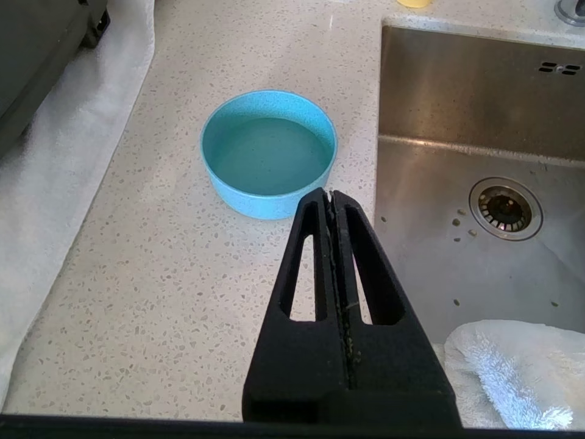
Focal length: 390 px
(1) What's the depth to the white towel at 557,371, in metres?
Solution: 0.249 metres.
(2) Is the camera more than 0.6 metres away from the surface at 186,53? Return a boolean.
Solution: false
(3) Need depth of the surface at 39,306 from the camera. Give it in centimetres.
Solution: That's 30.3 centimetres.
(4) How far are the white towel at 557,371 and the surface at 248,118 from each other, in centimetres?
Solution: About 31.1 centimetres apart.
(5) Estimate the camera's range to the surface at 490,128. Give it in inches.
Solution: That's 21.9 inches.
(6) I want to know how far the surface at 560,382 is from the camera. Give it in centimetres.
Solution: The camera is 24.4 centimetres from the surface at 560,382.
